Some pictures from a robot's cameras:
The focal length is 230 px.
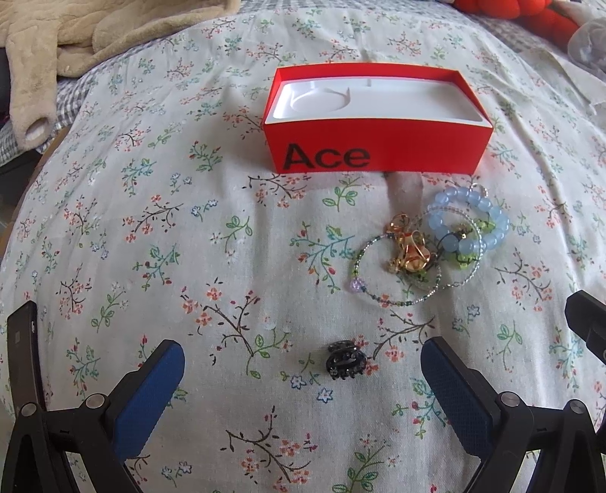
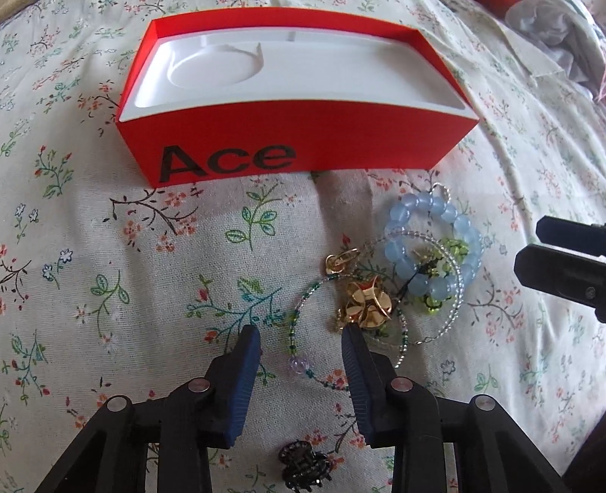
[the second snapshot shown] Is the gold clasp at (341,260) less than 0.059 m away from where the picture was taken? no
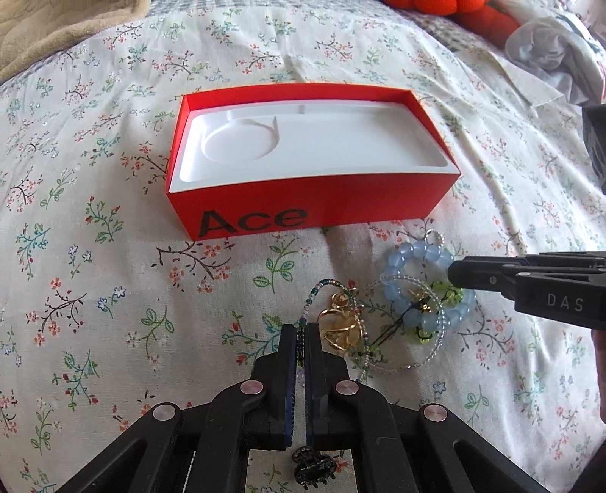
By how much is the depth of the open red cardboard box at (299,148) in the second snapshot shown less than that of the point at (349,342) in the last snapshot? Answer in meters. 0.035 m
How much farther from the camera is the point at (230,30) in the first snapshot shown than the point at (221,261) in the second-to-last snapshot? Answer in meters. 0.219 m
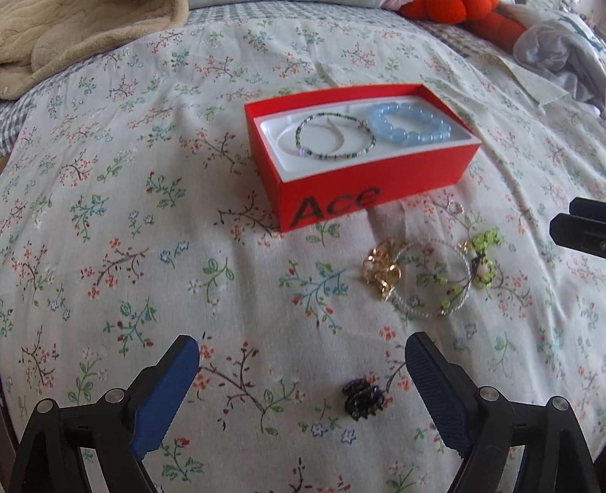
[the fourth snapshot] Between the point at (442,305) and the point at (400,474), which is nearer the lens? the point at (400,474)
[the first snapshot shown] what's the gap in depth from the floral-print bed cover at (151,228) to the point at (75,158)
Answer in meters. 0.081 m
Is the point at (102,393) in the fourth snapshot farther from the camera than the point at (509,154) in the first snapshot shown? no
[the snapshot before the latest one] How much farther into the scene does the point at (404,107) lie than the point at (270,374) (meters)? 0.107 m
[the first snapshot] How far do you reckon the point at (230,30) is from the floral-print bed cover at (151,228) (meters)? 0.384 m
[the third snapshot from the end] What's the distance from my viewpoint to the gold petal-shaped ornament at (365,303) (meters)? 0.131 m
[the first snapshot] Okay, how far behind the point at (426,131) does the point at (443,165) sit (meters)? 0.030 m
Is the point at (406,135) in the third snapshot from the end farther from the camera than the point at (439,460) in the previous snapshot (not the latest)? yes
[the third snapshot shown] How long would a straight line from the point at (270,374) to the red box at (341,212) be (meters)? 0.119 m
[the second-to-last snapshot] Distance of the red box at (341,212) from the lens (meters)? 0.179 m
